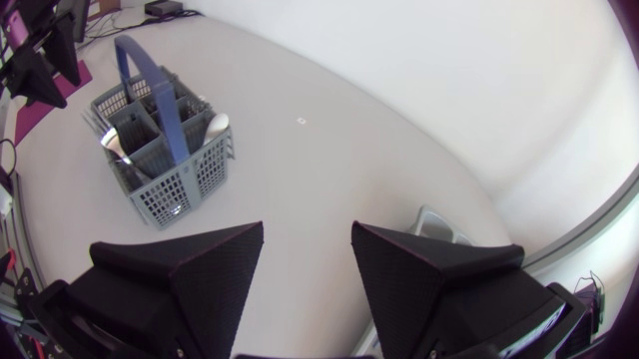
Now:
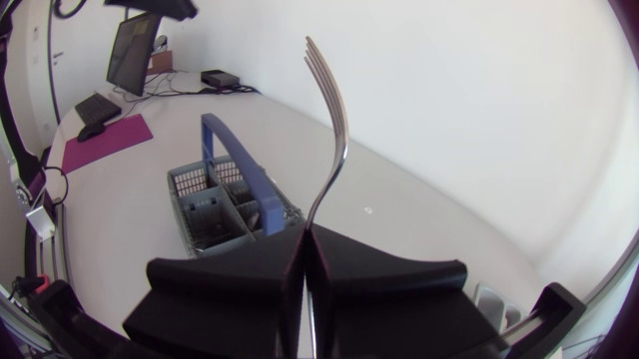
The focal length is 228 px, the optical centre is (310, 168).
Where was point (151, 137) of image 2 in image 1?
[90, 79]
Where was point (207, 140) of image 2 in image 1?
[122, 62]
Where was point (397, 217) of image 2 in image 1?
[334, 128]
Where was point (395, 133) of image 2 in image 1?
[339, 44]
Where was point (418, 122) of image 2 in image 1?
[364, 33]
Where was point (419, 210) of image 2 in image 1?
[361, 123]
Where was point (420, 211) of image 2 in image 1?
[362, 124]
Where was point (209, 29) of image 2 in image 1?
out of view
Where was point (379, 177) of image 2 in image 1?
[319, 87]
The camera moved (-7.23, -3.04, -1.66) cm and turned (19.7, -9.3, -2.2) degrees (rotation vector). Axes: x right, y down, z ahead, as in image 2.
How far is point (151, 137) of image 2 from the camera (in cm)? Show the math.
Match in image 1: (90, 79)
Lens distortion: too large to triangulate
Depth ≈ 57.7 cm
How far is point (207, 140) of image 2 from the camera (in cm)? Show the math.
Match in image 1: (122, 62)
Lens distortion: too large to triangulate
Depth ≈ 32.3 cm
